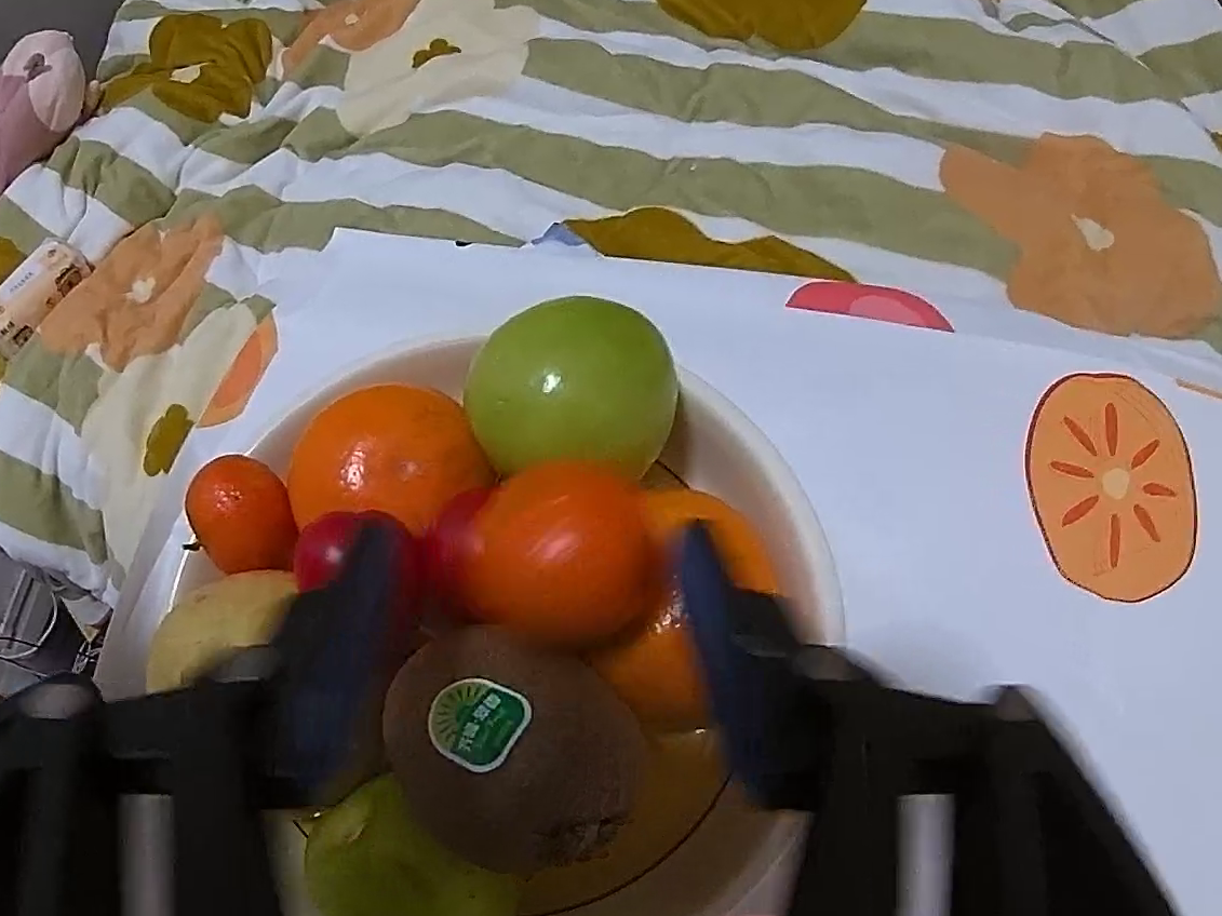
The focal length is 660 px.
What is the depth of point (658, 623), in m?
0.131
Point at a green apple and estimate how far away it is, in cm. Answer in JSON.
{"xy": [569, 386], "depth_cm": 15.1}
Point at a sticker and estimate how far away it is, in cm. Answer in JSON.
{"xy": [479, 725], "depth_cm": 11.1}
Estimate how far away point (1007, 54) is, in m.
0.463
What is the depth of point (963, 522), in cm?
16.8
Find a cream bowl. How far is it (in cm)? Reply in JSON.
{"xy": [797, 537], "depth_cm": 15.1}
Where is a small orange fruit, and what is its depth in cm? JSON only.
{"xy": [558, 549], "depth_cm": 12.1}
